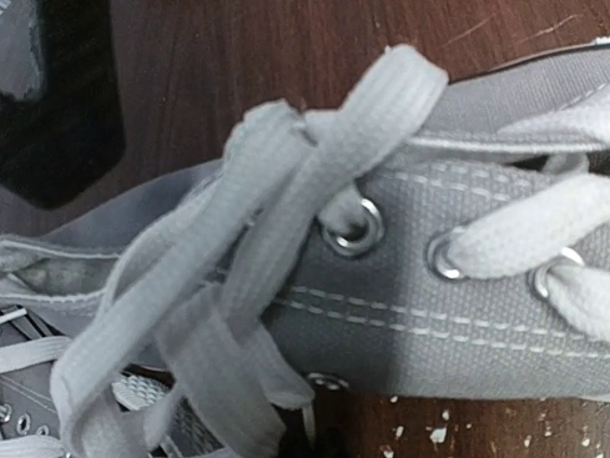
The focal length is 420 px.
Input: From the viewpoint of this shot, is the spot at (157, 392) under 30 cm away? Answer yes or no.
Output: Yes.
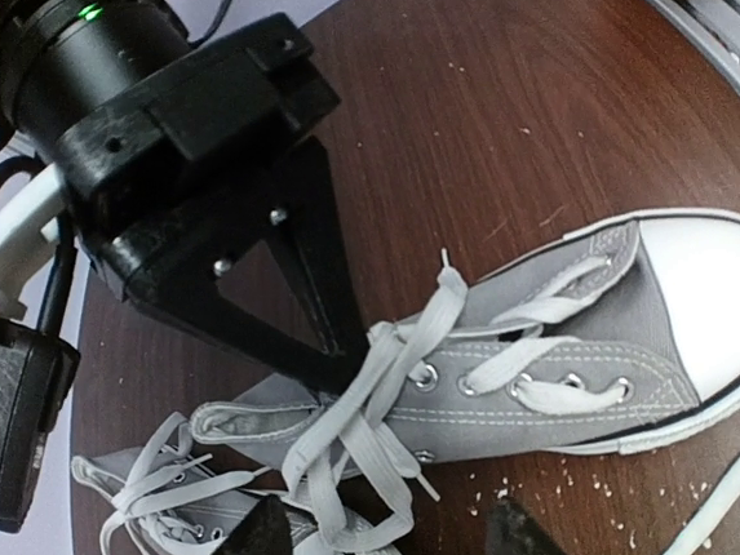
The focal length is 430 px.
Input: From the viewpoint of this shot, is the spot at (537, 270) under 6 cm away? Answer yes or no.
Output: No.
